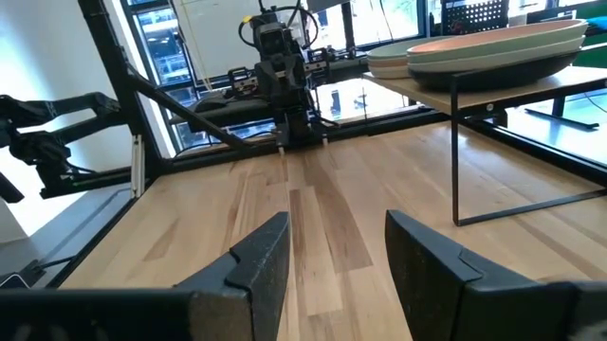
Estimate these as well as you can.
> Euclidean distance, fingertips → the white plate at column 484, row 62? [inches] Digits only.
12.2
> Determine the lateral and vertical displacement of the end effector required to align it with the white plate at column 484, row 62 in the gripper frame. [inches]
right by 6.9, then up by 2.0
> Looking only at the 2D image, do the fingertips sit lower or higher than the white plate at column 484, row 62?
lower
